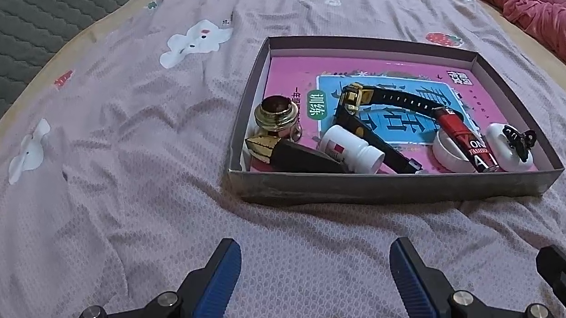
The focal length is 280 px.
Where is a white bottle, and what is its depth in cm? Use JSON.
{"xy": [347, 148], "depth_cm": 20.7}
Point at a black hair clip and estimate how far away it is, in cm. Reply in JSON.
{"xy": [521, 142], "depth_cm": 20.6}
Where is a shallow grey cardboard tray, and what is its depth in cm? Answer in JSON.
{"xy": [255, 187], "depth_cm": 19.3}
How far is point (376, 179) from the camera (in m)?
0.185
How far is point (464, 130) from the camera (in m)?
0.219
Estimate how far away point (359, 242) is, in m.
0.196
